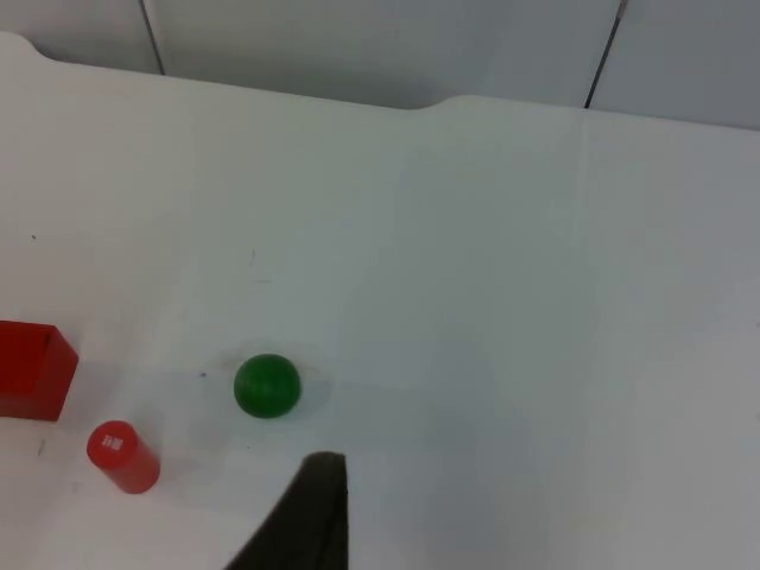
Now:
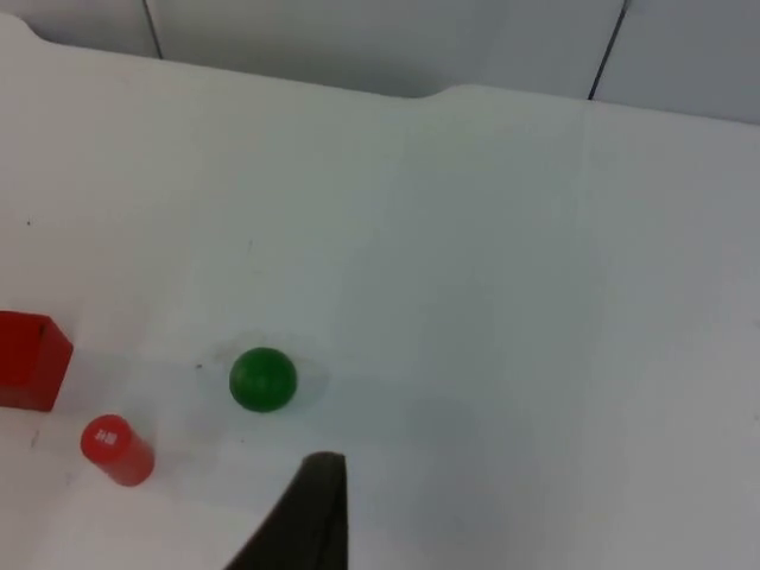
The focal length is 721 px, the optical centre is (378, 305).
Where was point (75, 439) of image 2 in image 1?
[82, 445]
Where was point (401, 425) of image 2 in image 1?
[406, 430]
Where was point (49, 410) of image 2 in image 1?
[54, 420]
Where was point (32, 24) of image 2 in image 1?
[35, 41]
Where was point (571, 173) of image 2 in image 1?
[570, 181]
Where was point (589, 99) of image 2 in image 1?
[586, 107]
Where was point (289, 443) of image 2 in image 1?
[293, 449]
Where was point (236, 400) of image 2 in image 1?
[241, 407]
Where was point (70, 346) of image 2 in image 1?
[76, 356]
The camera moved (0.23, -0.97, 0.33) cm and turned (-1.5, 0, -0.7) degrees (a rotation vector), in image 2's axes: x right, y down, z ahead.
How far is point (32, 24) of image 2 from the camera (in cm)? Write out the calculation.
In image 1: (35, 41)
Lens distortion: small
Without the rotation = (35, 41) rotated by (1.5, 0, 0.7) degrees = (35, 15)
Parallax in y = 15 − 24 = -9 px, too small to triangulate
Depth ≈ 69.1 cm
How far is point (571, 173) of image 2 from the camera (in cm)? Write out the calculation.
In image 1: (570, 181)
Lens distortion: small
Without the rotation = (570, 181) rotated by (1.5, 0, 0.7) degrees = (573, 164)
Parallax in y = 164 − 173 = -9 px, too small to triangulate
Depth ≈ 61.6 cm
